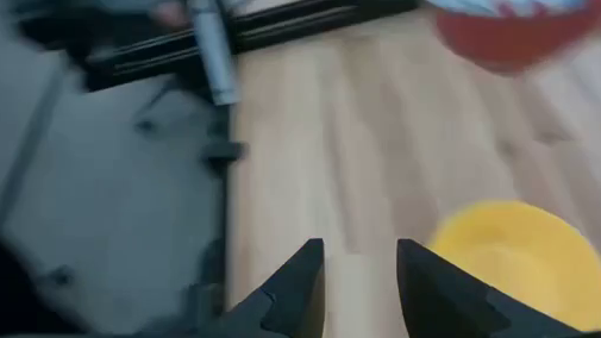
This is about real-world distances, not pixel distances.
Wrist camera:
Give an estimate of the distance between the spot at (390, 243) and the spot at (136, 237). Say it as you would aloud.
one hundred thirty-three centimetres
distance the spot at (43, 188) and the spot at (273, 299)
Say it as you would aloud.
two hundred eleven centimetres
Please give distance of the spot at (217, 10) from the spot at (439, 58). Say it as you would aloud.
thirty-three centimetres
